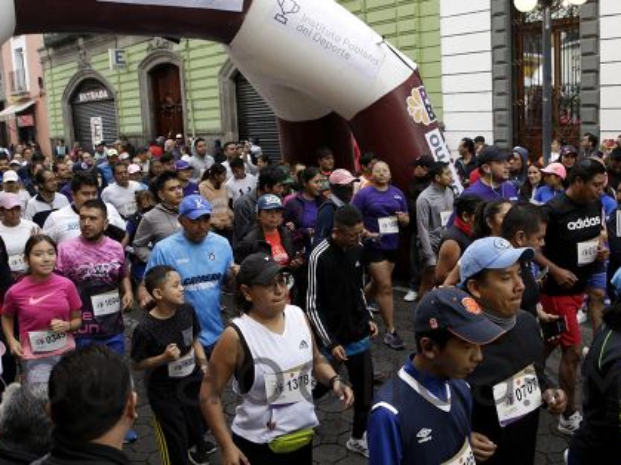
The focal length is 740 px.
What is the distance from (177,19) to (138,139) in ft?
64.5

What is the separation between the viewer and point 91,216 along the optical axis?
16.3ft

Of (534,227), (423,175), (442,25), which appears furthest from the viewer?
(442,25)

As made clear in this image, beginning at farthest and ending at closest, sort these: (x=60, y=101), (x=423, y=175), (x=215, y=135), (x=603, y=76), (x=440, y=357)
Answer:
1. (x=60, y=101)
2. (x=215, y=135)
3. (x=603, y=76)
4. (x=423, y=175)
5. (x=440, y=357)

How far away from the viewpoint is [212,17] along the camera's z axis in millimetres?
7310

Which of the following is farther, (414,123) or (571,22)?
(571,22)

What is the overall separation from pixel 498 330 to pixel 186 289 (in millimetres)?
2706

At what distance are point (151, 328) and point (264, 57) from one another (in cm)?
445

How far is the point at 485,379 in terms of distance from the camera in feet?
9.90

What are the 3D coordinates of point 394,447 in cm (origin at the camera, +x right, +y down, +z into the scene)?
(26, 67, 228)

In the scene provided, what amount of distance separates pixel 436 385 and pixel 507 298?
0.85 meters

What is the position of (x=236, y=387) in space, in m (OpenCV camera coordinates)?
(-0.32, 0.68, 3.25)

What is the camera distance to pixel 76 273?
491cm

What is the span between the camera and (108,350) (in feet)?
7.03

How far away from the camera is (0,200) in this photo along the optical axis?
5.60 m

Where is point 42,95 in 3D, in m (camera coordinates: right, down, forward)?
(-12.30, -6.30, 34.76)

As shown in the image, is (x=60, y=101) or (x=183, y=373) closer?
(x=183, y=373)

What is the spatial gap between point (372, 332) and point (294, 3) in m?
4.27

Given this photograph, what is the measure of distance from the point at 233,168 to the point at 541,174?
3.70 meters

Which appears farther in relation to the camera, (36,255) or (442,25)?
(442,25)

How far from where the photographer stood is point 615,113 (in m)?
12.1

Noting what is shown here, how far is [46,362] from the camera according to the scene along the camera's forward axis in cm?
449

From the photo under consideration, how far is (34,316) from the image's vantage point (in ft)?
14.6
